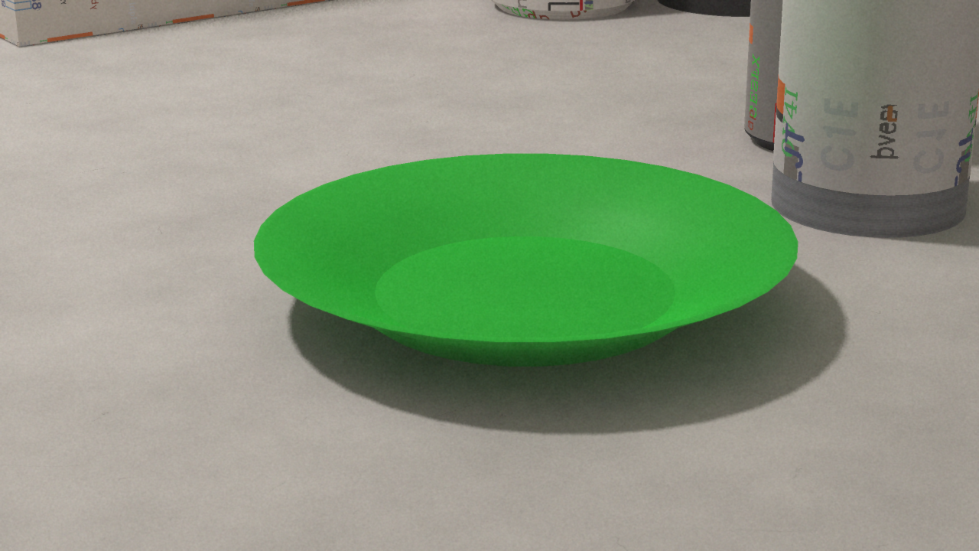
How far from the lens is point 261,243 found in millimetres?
475

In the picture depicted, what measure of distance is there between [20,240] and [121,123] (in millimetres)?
141

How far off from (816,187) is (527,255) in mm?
105

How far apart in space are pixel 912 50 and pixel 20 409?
0.969 ft

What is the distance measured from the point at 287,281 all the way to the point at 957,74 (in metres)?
0.231

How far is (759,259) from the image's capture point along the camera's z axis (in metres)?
0.472

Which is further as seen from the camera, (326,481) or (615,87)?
(615,87)

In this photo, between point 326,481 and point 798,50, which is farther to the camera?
point 798,50

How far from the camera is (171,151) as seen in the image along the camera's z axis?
63.5cm

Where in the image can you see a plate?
(525, 254)

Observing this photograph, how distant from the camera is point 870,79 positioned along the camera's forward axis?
52.0 centimetres

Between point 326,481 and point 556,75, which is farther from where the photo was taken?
point 556,75

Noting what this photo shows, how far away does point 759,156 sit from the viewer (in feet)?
2.047

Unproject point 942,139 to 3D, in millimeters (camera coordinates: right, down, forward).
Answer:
(149, -45, 530)

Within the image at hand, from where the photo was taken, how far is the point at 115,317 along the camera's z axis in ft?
1.572

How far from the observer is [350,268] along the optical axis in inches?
19.40

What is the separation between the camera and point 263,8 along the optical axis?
0.876 m

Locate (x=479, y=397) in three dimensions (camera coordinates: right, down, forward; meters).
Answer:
(-0.003, 0.032, 0.427)
